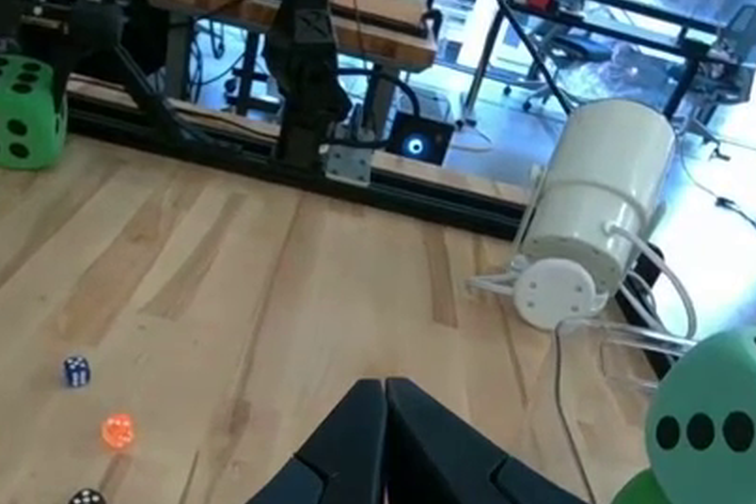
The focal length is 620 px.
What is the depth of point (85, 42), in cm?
53.0
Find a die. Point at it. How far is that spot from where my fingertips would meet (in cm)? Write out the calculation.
Where the fingertips would meet: pixel (396, 411), depth ≈ 10.9 cm
Die: pixel (8, 104), depth ≈ 54.1 cm
Forward = object depth − fingertip depth = 54.1 − 10.9 = 43.2 cm
Right of the fingertips ≈ -30.2 cm
Down from the fingertips ≈ -19.9 cm
Straight-line distance = √(forward² + right² + down²) = √(43.2² + (-30.2)² + (-19.9)²) = 56.3 cm
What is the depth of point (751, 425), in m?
0.251
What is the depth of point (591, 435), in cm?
45.5
